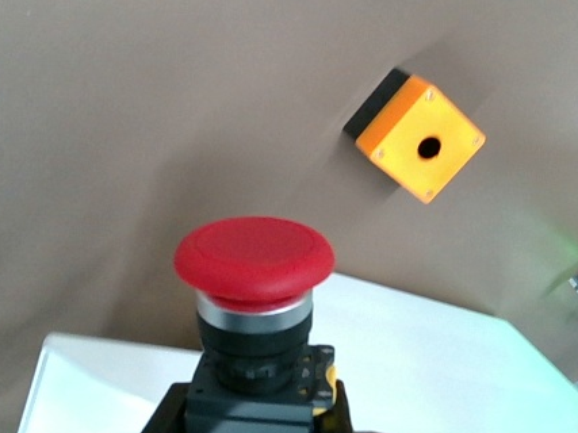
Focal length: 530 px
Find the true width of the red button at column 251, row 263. 39 mm
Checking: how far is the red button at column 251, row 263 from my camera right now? 126 mm
